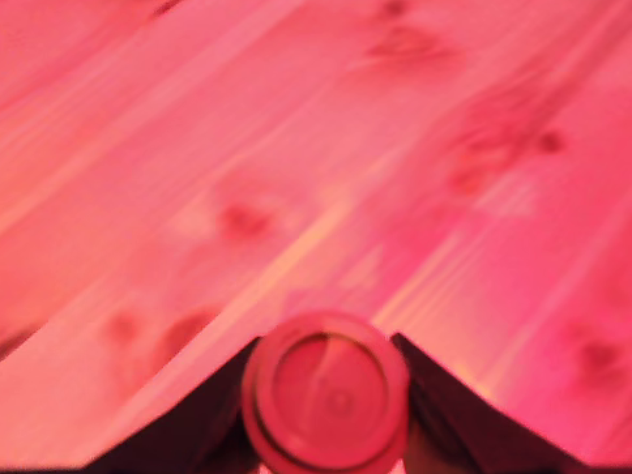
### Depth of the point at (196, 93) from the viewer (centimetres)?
Around 28.5 cm.

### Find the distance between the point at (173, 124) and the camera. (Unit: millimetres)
Around 277 mm.

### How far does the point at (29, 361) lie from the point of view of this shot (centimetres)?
Around 22.7 cm.

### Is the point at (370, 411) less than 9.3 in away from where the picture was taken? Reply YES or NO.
YES.

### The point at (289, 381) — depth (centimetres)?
Around 9.8 cm.

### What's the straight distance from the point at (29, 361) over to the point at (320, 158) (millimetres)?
Around 148 mm.

